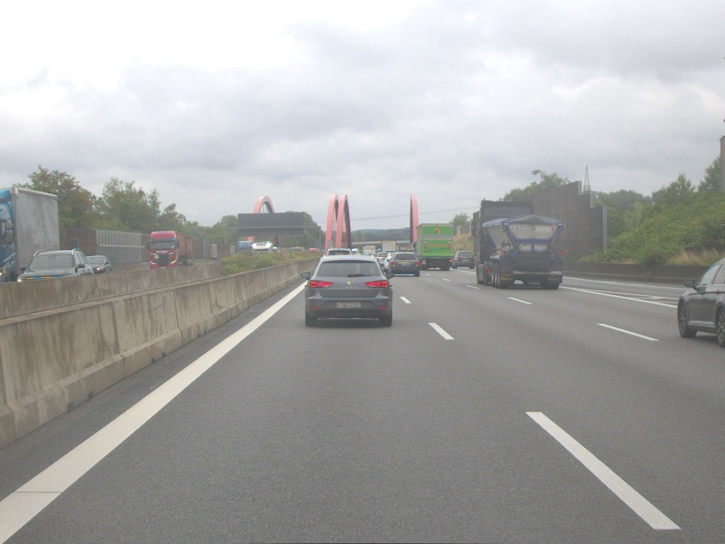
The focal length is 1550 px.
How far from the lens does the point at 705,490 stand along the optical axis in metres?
9.94

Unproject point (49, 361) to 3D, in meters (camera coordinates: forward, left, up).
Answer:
(13.37, 2.69, -0.77)

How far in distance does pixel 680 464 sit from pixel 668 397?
5050mm

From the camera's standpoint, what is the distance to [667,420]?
547 inches

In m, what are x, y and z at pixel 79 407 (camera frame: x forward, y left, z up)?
(14.37, 2.62, -1.24)

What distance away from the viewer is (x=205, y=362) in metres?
20.3

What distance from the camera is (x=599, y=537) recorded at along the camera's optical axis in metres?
8.21

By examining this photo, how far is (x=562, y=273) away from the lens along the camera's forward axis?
60.5 meters

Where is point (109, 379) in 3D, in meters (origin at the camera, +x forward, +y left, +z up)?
(16.01, 2.61, -1.10)

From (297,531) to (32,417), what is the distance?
183 inches

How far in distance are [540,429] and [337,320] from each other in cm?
1593

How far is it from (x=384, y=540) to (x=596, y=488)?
2375mm

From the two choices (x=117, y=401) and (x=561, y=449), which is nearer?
(x=561, y=449)

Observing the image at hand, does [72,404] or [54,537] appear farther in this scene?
[72,404]

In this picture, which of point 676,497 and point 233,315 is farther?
point 233,315

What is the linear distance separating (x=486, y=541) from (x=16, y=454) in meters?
4.41

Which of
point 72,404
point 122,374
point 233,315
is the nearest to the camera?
point 72,404

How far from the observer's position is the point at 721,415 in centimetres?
1437

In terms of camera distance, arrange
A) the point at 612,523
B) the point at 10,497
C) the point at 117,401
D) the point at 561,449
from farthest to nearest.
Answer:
the point at 117,401 → the point at 561,449 → the point at 10,497 → the point at 612,523

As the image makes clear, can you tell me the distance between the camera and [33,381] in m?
12.7

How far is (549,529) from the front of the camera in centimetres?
840

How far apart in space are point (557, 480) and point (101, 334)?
23.3 ft

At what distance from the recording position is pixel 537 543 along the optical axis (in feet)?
26.5
